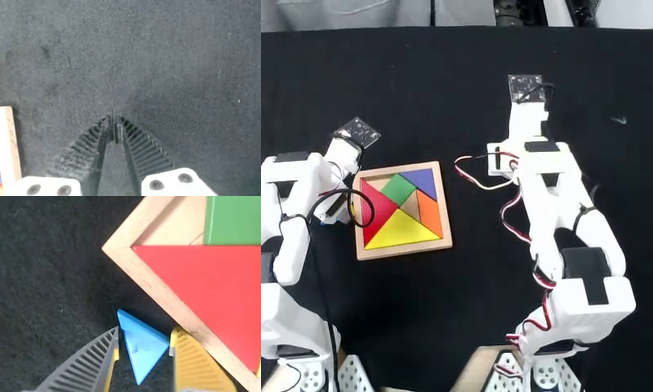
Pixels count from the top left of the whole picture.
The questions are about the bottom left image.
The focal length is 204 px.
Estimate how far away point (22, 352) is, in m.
0.130
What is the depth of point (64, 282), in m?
0.112
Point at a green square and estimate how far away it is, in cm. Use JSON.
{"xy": [244, 218], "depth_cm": 9.1}
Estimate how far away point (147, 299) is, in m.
0.111
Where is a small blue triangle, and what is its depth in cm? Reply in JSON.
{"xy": [141, 342], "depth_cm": 11.4}
